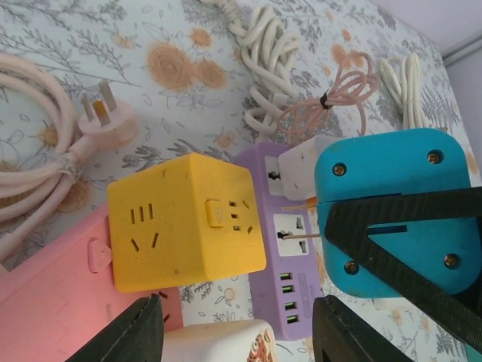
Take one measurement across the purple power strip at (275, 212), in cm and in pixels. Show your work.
Physical size ≈ 15.5 cm
Edge pixels: (266, 143), (292, 339)
Apparent size = √((292 − 266)² + (339 − 143)²) = 198 px
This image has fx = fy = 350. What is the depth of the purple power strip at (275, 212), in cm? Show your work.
Depth = focal length × physical size ÷ apparent size = 350 × 15.5 ÷ 198 = 27.4 cm
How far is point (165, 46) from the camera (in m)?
0.30
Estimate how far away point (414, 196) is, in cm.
12.4
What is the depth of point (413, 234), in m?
0.13
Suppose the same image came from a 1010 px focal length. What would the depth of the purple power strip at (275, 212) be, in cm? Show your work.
Depth = focal length × physical size ÷ apparent size = 1010 × 15.5 ÷ 198 = 79.1 cm
